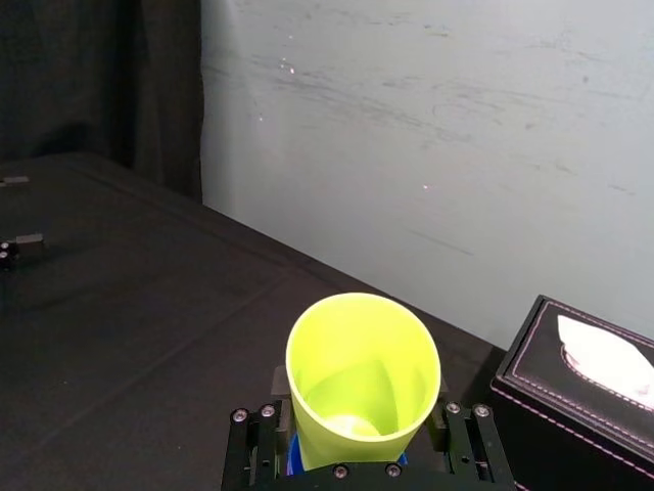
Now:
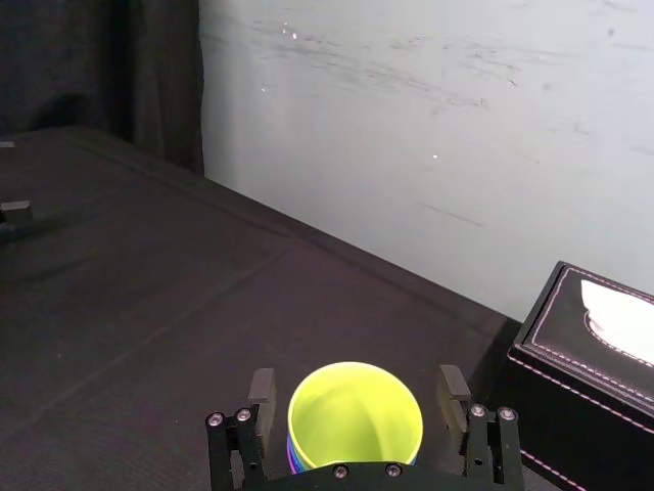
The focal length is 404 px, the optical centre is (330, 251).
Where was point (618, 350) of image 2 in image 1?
[591, 381]
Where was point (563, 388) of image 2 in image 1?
[541, 417]
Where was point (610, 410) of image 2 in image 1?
[583, 438]
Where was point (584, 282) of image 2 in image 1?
[560, 317]
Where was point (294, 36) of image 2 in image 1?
[292, 71]
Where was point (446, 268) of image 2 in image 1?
[436, 294]
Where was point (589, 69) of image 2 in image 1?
[567, 111]
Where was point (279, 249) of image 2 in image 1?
[276, 277]
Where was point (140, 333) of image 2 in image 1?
[143, 361]
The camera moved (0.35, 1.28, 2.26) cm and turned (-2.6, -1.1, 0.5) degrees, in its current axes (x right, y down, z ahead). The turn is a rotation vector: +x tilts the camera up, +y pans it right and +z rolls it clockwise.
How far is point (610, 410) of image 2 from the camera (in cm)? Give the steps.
In image 1: (583, 438)
Lens distortion: small
Without the rotation = (583, 438) rotated by (2.6, 1.1, -0.5) degrees = (590, 416)
Shift in x = 590 - 610 = -20 px
Pixels from centre = 590 - 330 = 260 px
Depth = (focal length * move right - pixels from centre * move ahead) / shift = (404 * 0.35 - 260 * 2.26) / (-20) = (141.4 - 587.6) / (-20) = -446.2 / (-20) = 22.3 cm
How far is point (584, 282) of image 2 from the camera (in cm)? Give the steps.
In image 1: (560, 317)
Lens distortion: small
Without the rotation = (560, 317) rotated by (2.6, 1.1, -0.5) degrees = (569, 297)
Shift in x = 569 - 584 = -15 px
Pixels from centre = 569 - 330 = 239 px
Depth = (focal length * move right - pixels from centre * move ahead) / shift = (404 * 0.35 - 239 * 2.26) / (-15) = (141.4 - 540.14) / (-15) = -398.74 / (-15) = 26.6 cm
